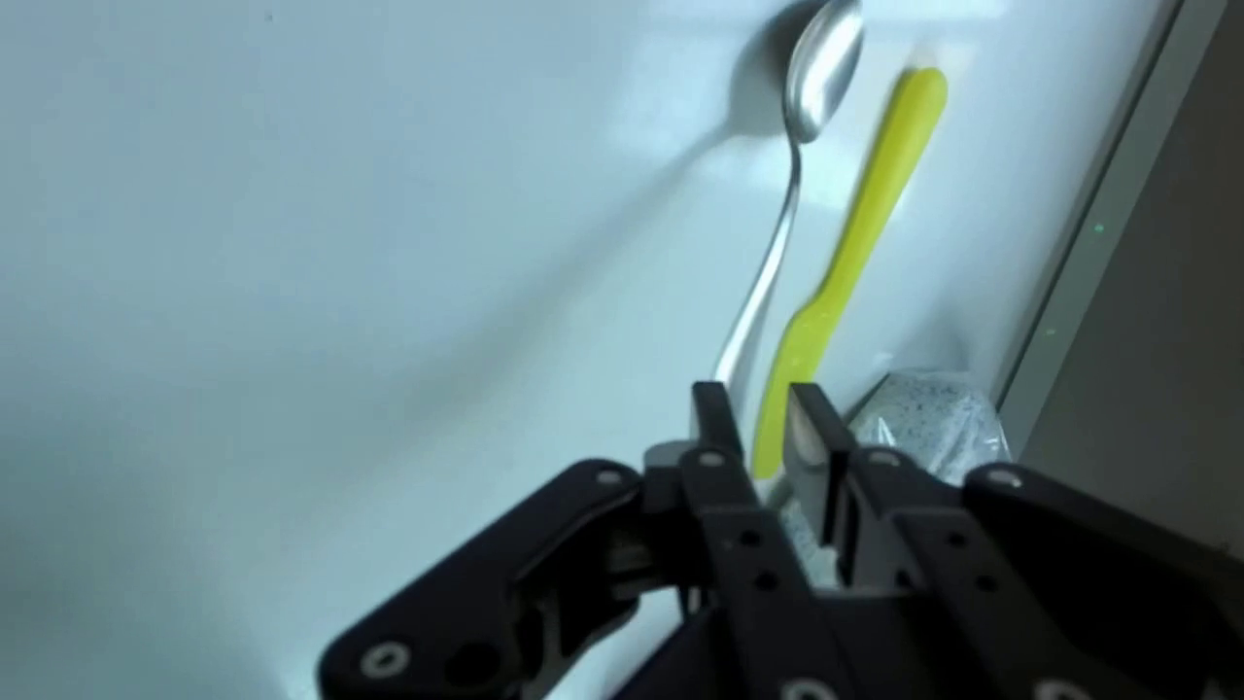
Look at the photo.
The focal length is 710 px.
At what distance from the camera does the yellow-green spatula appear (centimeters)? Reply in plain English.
The depth of the yellow-green spatula is 25.3cm.
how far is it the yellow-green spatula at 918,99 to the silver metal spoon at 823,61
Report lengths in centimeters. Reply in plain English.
Taking depth into account, the yellow-green spatula at 918,99 and the silver metal spoon at 823,61 are 5.8cm apart.
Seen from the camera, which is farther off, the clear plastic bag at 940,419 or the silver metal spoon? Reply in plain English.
Of the clear plastic bag at 940,419 and the silver metal spoon, the one sitting further away is the clear plastic bag.
